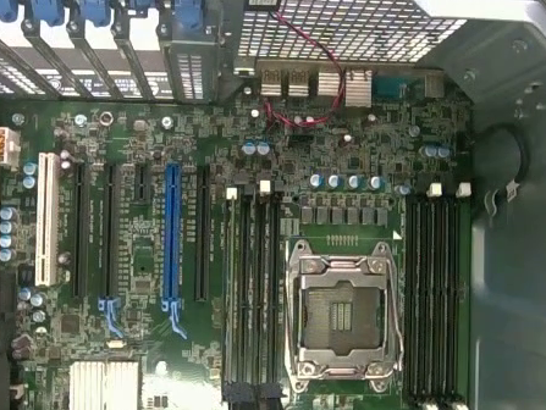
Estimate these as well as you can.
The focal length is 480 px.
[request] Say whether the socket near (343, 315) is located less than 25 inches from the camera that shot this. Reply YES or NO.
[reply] YES
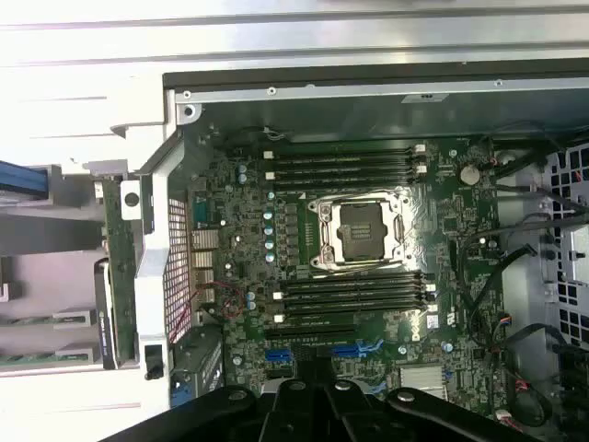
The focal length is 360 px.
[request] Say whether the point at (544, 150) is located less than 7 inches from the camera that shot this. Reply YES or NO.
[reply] NO
